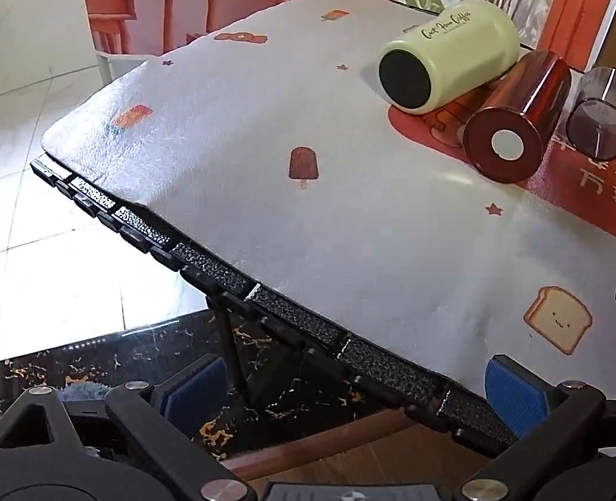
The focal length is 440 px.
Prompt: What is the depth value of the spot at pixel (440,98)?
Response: 33.5 cm.

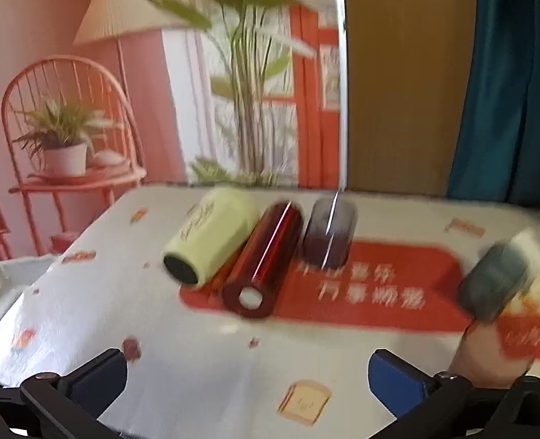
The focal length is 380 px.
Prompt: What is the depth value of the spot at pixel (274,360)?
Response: 37.4 cm.

